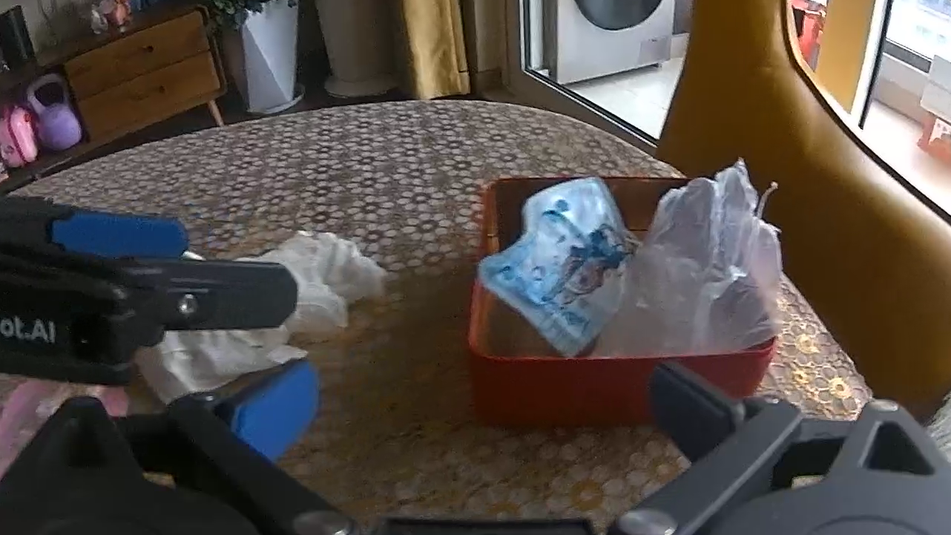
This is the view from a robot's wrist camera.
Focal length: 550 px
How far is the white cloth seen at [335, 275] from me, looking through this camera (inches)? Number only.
16.5
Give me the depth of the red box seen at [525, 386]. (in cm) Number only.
29.4
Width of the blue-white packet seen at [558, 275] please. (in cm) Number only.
8.7
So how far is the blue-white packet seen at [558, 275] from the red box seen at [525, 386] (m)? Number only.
0.084
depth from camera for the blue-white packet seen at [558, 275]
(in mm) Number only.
351
